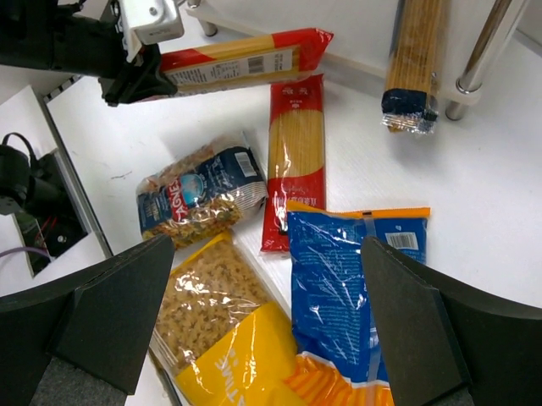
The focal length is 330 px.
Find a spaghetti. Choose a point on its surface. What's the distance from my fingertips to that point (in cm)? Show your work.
Where the fingertips would meet: at (265, 243), depth ≈ 14.9 cm
Spaghetti: at (296, 175), depth ≈ 47.4 cm
Forward = object depth - fingertip depth = 47.4 - 14.9 = 32.5 cm
Right of the fingertips ≈ 3.2 cm
Down from the fingertips ≈ -5.5 cm
Total distance = sqrt(forward^2 + right^2 + down^2) = sqrt(32.5^2 + 3.2^2 + (-5.5)^2) = 33.1 cm
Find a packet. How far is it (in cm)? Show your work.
Pixel: (212, 189)
Edges: (140, 225), (257, 165)
Apparent size = sqrt((257 - 140)^2 + (225 - 165)^2) = 131 px
True size ≈ 18.6 cm
Distance from the camera = focal length * true size / apparent size = 330 * 18.6 / 131 = 46.9 cm
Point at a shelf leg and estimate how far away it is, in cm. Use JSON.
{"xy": [480, 57], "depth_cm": 36.0}
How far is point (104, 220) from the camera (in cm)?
55.5
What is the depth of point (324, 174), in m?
0.484
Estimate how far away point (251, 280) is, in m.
0.440
